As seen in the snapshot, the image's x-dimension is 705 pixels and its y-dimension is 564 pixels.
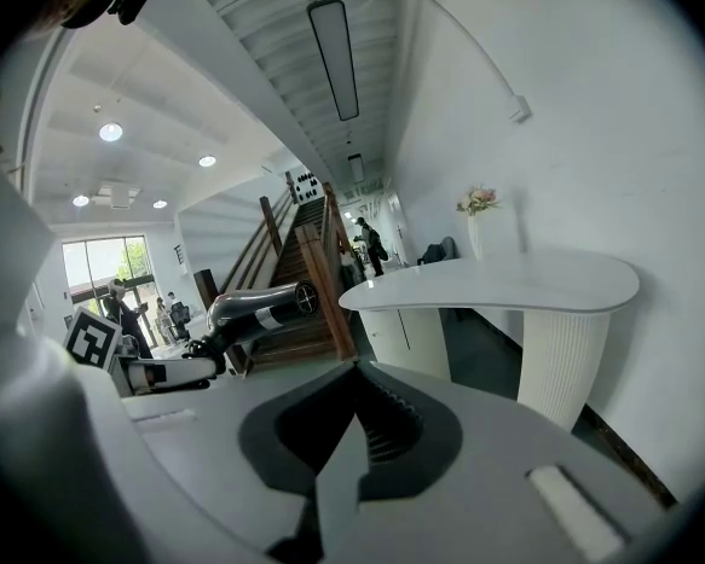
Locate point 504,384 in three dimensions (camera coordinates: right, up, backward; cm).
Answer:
(92.0, -63.8, -83.4)

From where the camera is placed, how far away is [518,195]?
2.080 ft

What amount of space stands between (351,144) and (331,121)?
741 mm

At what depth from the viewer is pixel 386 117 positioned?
1962 mm

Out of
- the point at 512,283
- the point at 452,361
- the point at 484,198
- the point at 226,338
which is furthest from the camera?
the point at 452,361

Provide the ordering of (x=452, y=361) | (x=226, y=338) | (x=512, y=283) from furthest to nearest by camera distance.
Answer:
(x=452, y=361)
(x=512, y=283)
(x=226, y=338)

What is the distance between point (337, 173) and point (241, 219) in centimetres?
214.4

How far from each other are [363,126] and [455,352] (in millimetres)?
2937

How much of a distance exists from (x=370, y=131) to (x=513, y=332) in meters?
3.022

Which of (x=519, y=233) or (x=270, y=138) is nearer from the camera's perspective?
(x=519, y=233)

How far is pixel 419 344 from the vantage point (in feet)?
2.628

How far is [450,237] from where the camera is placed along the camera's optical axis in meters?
1.607

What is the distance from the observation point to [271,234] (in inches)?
138.52

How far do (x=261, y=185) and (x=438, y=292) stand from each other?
4537 mm

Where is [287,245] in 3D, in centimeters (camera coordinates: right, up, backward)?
(-142.8, 78.6, -383.3)

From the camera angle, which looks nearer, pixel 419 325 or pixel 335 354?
pixel 419 325

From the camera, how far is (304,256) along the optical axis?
1.523 metres

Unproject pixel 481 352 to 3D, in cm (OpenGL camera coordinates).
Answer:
(97.7, -54.2, -116.8)

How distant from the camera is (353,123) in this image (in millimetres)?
1968

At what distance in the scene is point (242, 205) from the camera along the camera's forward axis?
9.324 feet

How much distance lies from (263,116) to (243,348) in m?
2.449

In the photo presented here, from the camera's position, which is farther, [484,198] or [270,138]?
[270,138]

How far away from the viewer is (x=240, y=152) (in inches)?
176.21
